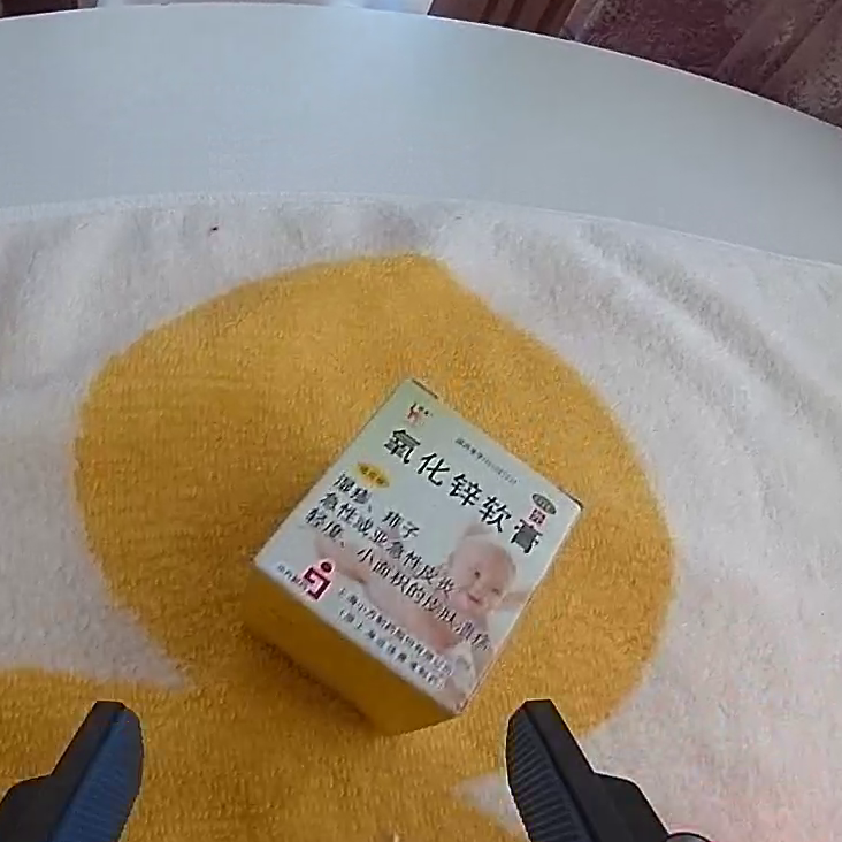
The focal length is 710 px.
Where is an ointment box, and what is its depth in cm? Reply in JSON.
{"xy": [399, 578], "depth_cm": 12.2}
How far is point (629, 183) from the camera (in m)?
0.243
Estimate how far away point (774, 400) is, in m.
0.212
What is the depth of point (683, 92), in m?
0.287
